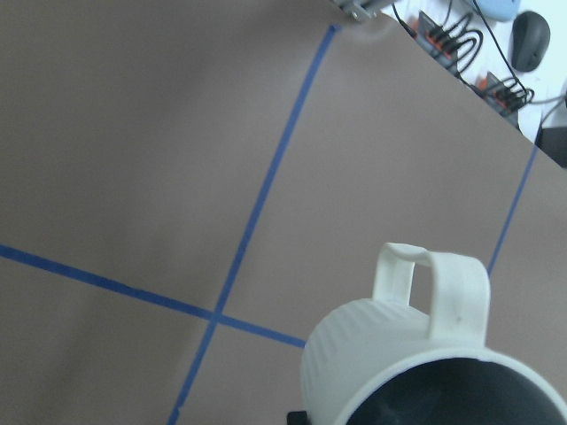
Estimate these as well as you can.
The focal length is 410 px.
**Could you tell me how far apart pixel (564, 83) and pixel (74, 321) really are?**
About 96.5cm.

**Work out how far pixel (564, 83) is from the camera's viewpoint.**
About 83.7cm.

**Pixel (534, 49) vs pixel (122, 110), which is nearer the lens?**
Pixel (122, 110).

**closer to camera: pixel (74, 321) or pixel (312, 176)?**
Pixel (74, 321).

